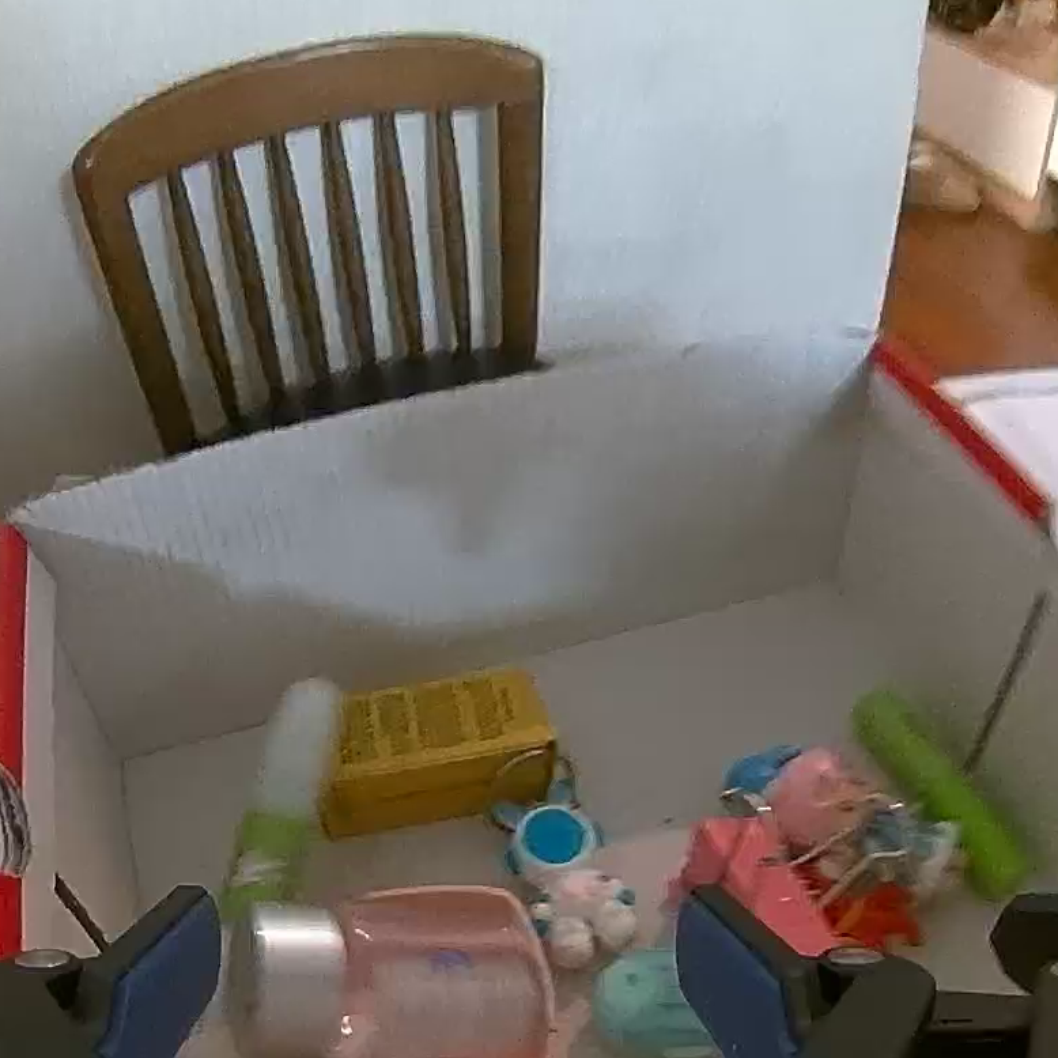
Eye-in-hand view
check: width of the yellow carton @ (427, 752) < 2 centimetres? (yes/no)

no

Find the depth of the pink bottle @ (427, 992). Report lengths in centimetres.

around 22.3 centimetres

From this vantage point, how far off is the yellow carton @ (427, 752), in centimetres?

around 29.1 centimetres

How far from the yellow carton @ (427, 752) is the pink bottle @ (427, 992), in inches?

around 3.3 inches

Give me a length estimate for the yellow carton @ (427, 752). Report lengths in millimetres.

around 63 millimetres

